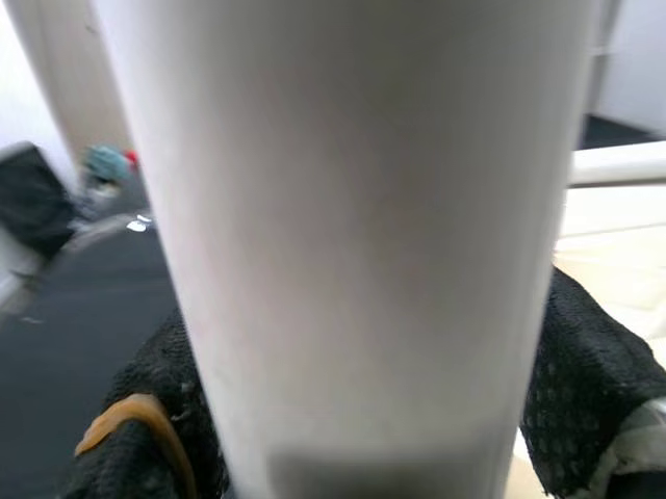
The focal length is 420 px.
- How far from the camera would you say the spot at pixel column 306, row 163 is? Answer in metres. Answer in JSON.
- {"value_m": 0.041}
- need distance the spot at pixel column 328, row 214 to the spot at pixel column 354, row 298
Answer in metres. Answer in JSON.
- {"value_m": 0.010}
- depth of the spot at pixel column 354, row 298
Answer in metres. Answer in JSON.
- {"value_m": 0.047}
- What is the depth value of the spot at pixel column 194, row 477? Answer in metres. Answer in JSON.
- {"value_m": 0.061}
